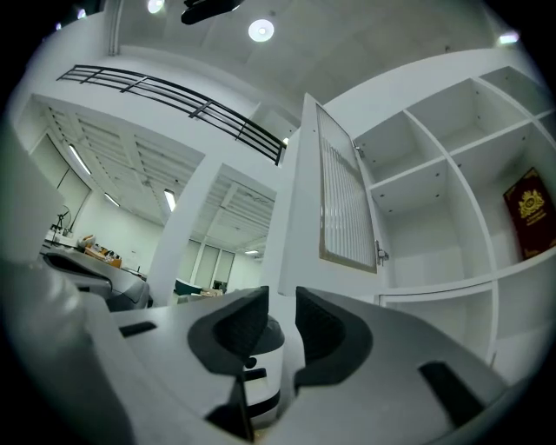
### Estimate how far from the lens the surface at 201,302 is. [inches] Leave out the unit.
2.6

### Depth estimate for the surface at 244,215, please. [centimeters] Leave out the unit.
293.1

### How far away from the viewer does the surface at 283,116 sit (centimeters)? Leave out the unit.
293.2

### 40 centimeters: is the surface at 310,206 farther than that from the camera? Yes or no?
No.

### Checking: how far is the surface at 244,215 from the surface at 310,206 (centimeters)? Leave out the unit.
289.1

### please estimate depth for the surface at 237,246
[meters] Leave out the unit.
5.551

